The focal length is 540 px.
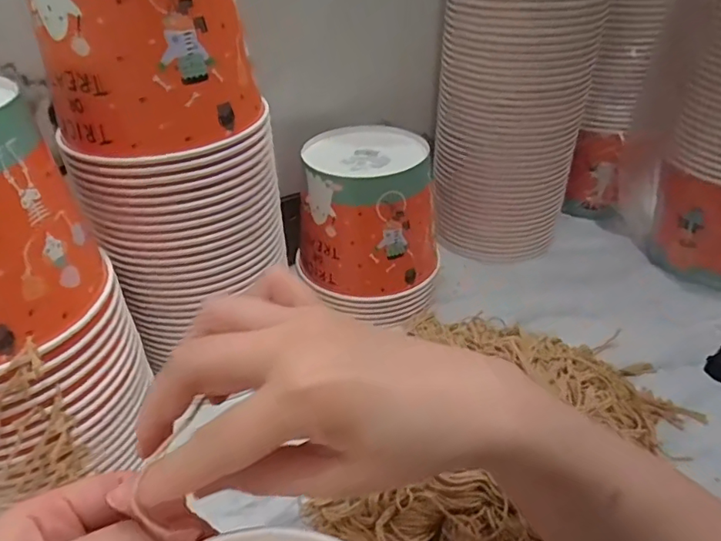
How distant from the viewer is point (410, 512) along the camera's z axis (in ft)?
1.207

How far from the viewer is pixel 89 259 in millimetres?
354

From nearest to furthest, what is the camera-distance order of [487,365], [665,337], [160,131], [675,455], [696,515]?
[487,365], [696,515], [160,131], [675,455], [665,337]

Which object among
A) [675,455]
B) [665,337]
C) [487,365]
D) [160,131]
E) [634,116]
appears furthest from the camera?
[634,116]

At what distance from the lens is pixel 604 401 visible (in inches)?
17.47

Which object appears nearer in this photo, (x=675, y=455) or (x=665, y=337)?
(x=675, y=455)

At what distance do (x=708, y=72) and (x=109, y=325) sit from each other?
599 millimetres

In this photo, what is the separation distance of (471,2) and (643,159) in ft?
0.913

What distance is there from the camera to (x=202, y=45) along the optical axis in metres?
0.353

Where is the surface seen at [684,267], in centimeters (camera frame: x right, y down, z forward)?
(36.5, -0.4, 61.5)

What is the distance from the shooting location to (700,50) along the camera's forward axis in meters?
0.549

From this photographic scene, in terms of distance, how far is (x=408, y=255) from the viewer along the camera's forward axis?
547mm

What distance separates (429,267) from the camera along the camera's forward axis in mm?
588

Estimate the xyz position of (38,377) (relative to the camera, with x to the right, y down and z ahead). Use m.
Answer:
(-0.200, 0.066, 0.326)

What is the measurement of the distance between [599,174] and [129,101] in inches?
22.96

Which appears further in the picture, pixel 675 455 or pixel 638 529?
pixel 675 455

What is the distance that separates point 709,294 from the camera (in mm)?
600

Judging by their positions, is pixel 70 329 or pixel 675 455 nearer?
pixel 70 329

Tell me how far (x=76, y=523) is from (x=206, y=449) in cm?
8.2

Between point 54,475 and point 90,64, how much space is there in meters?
0.274

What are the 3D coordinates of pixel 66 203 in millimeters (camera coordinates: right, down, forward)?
(-190, -43, 340)

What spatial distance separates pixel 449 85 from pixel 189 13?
352mm

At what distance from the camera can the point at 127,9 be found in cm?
32.1
